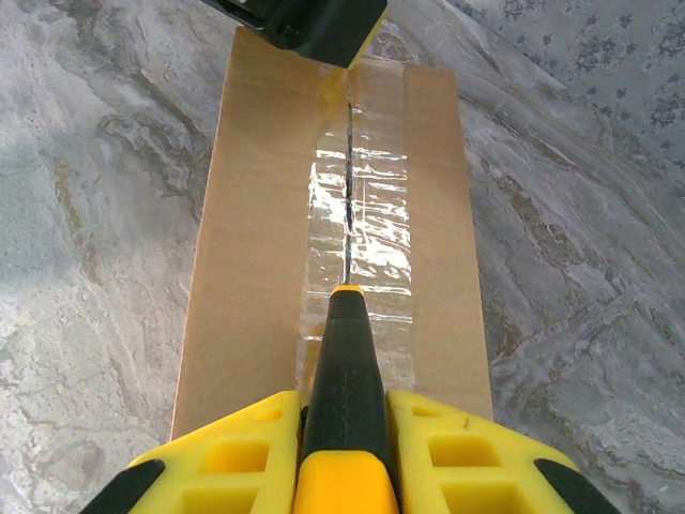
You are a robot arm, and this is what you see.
closest to cam between the surface at <8, 216> and the surface at <444, 28>?
=> The surface at <8, 216>.
Ranking the surface at <25, 115> and the surface at <385, 296> by distance from the camera, which comes out farther?
=> The surface at <25, 115>.
Tell me the distance between the camera and the surface at <441, 189>. Use cm. No need to be exact.
=> 22 centimeters.
Is the surface at <336, 480> at less than 3 centimeters from the camera?
=> No.
At what distance from the camera does the surface at <243, 201> appear? Use cm. No need to be exact.
=> 19 centimeters.
